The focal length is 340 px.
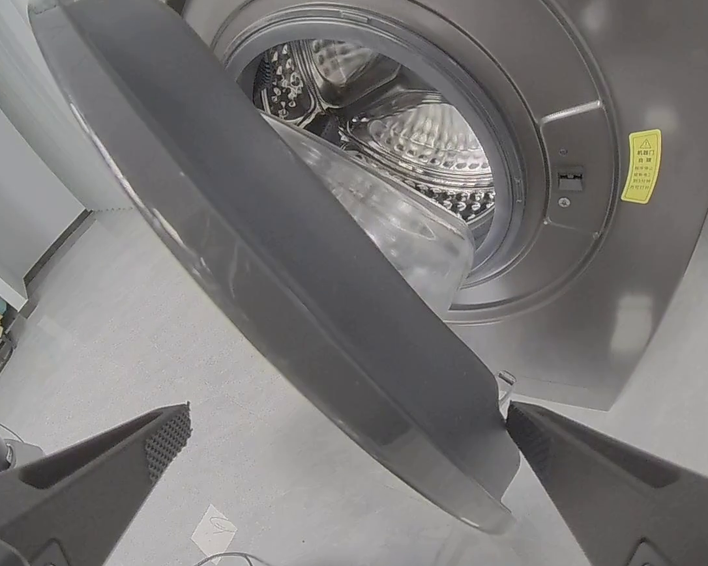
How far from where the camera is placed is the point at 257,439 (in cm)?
71.8

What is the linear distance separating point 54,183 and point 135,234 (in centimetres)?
164.3

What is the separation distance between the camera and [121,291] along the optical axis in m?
1.493

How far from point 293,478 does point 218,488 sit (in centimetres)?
19.4

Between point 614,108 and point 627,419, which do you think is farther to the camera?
point 627,419

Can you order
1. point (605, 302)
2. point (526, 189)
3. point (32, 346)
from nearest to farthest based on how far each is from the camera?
point (526, 189) → point (605, 302) → point (32, 346)

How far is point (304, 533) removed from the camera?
1.812ft

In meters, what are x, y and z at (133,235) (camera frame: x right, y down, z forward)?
(-1.419, -0.277, 1.924)

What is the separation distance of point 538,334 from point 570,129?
0.258m

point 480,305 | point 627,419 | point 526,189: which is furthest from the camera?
point 627,419

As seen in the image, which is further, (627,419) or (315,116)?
(315,116)

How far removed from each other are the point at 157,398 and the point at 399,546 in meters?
0.799

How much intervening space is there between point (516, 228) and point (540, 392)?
366mm

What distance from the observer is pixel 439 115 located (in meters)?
0.518

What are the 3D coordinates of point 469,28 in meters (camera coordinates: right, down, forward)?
(0.067, -0.141, 0.153)

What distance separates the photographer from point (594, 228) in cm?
22.0

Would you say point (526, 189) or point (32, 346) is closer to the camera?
point (526, 189)

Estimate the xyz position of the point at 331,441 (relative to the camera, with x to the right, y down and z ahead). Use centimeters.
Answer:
(-4.3, 31.8, 65.2)

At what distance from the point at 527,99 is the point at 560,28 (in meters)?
0.050

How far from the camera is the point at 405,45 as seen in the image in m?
0.178

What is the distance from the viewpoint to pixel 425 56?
17.8 centimetres

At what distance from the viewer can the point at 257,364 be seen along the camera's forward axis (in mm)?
859

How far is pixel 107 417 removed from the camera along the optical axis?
0.955 meters
